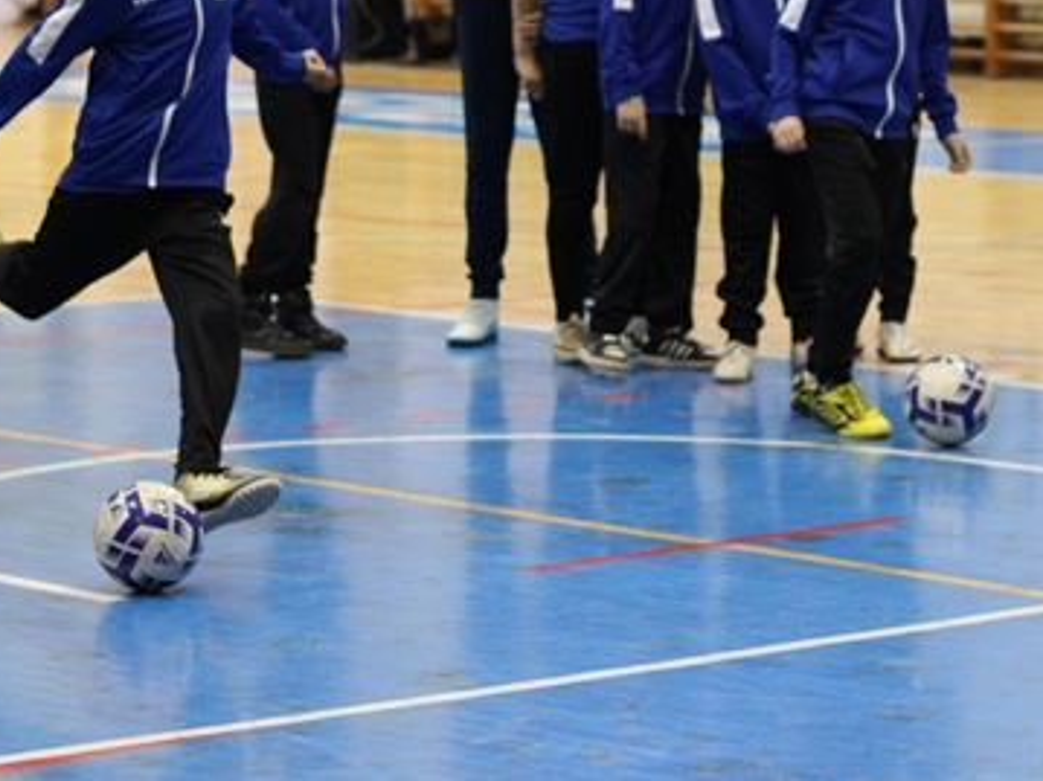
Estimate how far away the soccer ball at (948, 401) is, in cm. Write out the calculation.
Endpoints: (948, 354), (948, 448)
Actual span ~ 23.0 cm
Apparent span = 448 - 354 = 94 px
Focal length ~ 3570 px
Distance from the camera = focal length * actual span / apparent span = 3570 * 23.0 / 94 = 873.5 cm
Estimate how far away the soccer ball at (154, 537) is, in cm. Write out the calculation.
Endpoints: (147, 480), (147, 594)
Actual span ~ 22.4 cm
Apparent span = 594 - 480 = 114 px
Distance from the camera = focal length * actual span / apparent span = 3570 * 22.4 / 114 = 701.5 cm
